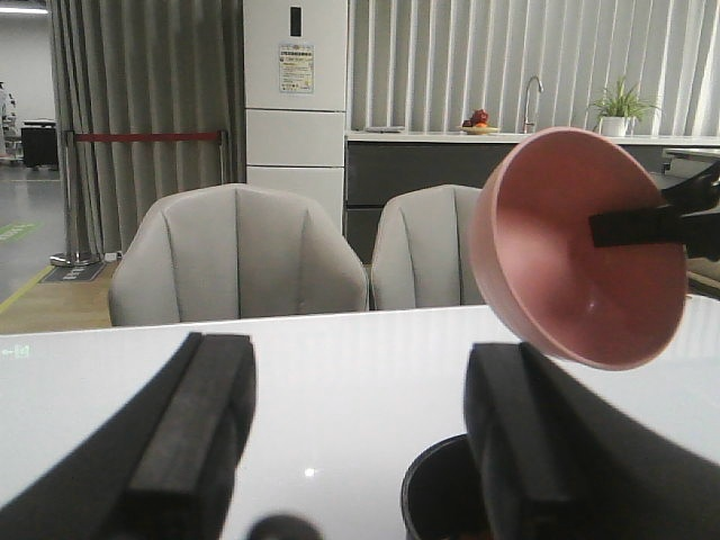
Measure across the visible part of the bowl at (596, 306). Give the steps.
Actual size: about 12.4 cm
Opposite edges: (473, 217), (685, 273)
Size in pixels = sqrt((685 - 473)^2 + (273 - 217)^2) = 219 px
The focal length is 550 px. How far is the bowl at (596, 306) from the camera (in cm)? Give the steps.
Distance from the camera = focal length * actual size / size in pixels = 550 * 12.4 / 219 = 31.1 cm
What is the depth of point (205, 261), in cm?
111.8
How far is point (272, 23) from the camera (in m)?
2.98
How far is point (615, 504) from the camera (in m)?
0.07
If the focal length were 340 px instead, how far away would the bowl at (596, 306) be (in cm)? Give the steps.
Distance from the camera = focal length * actual size / size in pixels = 340 * 12.4 / 219 = 19.3 cm
